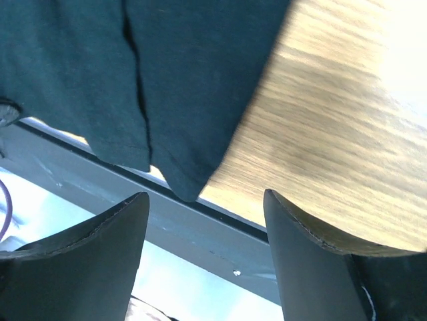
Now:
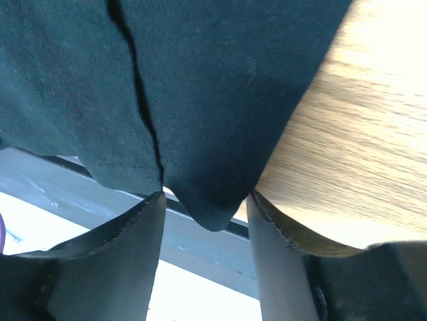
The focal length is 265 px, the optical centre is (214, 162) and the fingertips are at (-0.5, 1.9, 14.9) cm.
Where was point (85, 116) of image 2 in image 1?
[95, 102]
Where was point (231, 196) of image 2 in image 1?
[203, 171]
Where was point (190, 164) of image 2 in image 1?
[173, 146]
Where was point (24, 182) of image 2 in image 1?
[34, 163]
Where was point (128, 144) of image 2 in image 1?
[126, 127]
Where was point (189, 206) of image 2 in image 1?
[170, 181]
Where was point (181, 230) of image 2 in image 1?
[165, 212]
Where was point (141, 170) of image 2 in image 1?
[134, 148]
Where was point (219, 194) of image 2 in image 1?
[193, 170]
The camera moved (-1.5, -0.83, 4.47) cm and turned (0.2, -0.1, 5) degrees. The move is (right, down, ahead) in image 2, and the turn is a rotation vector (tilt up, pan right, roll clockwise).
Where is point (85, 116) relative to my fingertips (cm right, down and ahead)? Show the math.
In image 1: (95, 102)
Lens distortion: small
Without the rotation = (95, 102) rotated by (-0.2, 0.1, -5) degrees = (91, 114)
Disparity in x = 91 − 85 = 6 px, too small to triangulate
Depth ≈ 13.1 cm
Right of the camera = (x − centre x) × depth / focal length = (85 − 214) × 13.1 / 265 = -6.4 cm
Down from the camera = (y − centre y) × depth / focal length = (116 − 162) × 13.1 / 265 = -2.3 cm
From the fingertips = (right, down, depth) − fingertips = (-6.4, -2.3, 13.1) − (-0.5, 1.9, 14.9) = (-5.9, -4.2, -1.8) cm
Would the fingertips close on that exact spot? no
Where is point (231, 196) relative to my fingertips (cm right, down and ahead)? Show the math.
In image 1: (203, 171)
Lens distortion: small
Without the rotation = (203, 171) rotated by (-0.2, 0.1, -5) degrees = (204, 173)
Disparity in x = 204 − 231 = -27 px
Pixels from centre = 204 − 214 = -10 px
Depth = (focal length × move right − pixels from centre × move ahead) / disparity = (265 × (-1.5) − (-10) × 4.47) / (-27) = (-397.5 − (-44.7)) / (-27) = -352.8 / (-27) = 13.1 cm
Right of the camera = (x − centre x) × depth / focal length = (231 − 214) × 13.1 / 265 = 0.8 cm
Down from the camera = (y − centre y) × depth / focal length = (196 − 162) × 13.1 / 265 = 1.7 cm
From the fingertips = (right, down, depth) − fingertips = (0.8, 1.7, 13.1) − (-0.5, 1.9, 14.9) = (1.3, -0.2, -1.8) cm
Would the fingertips close on that exact spot? maybe
